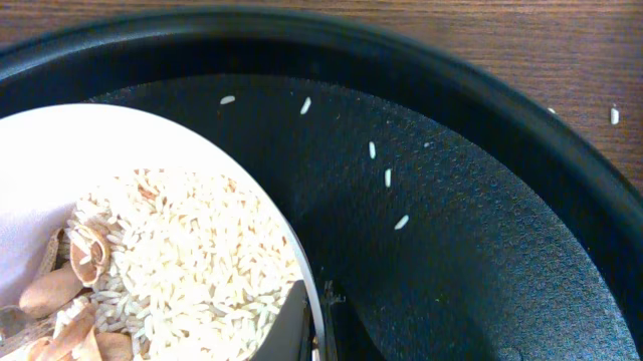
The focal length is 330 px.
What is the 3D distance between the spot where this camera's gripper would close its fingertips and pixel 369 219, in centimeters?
4.0

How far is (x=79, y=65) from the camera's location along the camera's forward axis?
11.0 centimetres

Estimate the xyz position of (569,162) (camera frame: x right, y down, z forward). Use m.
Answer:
(0.085, -0.006, 0.111)

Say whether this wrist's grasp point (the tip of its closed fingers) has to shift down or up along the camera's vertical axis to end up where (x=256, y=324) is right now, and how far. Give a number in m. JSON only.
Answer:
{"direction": "down", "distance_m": 0.018}

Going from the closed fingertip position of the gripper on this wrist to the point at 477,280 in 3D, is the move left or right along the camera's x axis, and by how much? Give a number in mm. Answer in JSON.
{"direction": "right", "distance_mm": 62}

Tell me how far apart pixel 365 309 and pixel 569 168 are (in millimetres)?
89

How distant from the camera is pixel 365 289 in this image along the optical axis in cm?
12.7

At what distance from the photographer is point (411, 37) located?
0.128 metres

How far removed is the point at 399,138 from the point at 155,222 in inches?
3.79

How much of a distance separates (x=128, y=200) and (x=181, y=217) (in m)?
0.021

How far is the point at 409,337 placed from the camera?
128 mm

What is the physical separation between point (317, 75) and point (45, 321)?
13.2cm

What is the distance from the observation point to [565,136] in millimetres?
110

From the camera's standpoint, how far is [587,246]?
12.6cm

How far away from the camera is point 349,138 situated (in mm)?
123

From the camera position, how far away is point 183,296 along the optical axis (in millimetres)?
119

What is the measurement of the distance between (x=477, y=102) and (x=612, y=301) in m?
0.098

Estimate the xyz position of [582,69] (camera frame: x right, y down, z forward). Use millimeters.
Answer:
(104, -45, 130)

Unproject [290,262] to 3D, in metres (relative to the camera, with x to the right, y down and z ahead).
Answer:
(-0.011, 0.029, 0.117)

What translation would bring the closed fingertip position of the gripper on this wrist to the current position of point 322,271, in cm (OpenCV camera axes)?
(0.1, 0.1, 3.1)

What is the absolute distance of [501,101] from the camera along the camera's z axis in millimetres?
110

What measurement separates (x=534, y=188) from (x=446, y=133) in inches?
1.58
